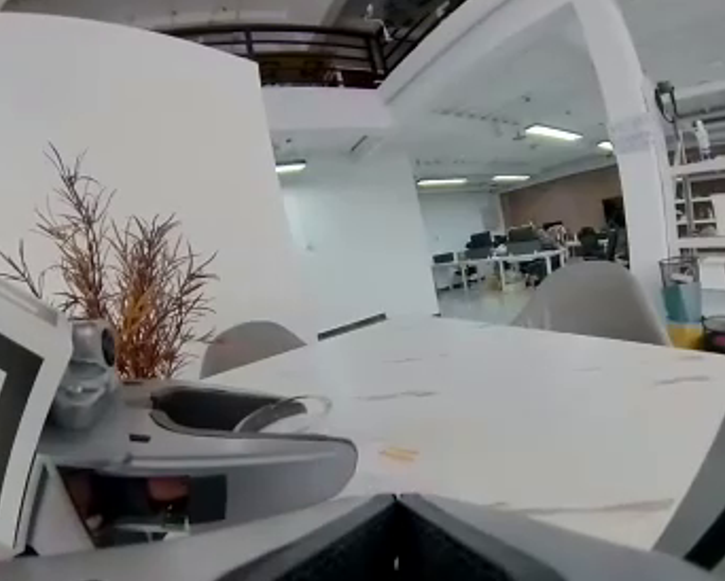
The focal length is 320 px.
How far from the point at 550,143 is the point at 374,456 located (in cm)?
591.1

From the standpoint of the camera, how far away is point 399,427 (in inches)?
11.65

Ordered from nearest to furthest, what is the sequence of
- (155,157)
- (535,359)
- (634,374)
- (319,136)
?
(634,374) → (535,359) → (155,157) → (319,136)

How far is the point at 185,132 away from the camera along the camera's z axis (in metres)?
1.305

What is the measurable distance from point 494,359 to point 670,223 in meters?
1.984

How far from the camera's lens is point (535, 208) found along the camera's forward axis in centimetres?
494.4

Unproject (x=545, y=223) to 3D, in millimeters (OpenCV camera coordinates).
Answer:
(2979, -1178, 4802)

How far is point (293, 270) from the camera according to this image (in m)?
1.626

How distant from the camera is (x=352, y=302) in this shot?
15.378 ft

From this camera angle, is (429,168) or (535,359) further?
(429,168)

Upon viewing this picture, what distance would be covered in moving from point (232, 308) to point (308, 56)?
3601mm

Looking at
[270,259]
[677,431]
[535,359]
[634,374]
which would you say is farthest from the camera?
[270,259]

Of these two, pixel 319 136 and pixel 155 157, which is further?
pixel 319 136

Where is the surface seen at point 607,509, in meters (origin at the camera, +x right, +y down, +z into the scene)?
(0.143, 0.124, 0.127)

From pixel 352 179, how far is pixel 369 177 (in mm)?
268

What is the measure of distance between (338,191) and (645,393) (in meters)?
4.693

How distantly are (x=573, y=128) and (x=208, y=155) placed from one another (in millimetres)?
5206

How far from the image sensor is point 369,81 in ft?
12.263

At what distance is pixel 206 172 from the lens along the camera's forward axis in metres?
1.353

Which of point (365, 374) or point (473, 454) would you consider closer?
point (473, 454)

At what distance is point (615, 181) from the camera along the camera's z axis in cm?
417.1

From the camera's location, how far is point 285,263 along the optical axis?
1.585 m

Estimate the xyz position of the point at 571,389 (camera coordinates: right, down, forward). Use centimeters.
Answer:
(20.1, 9.0, 26.0)
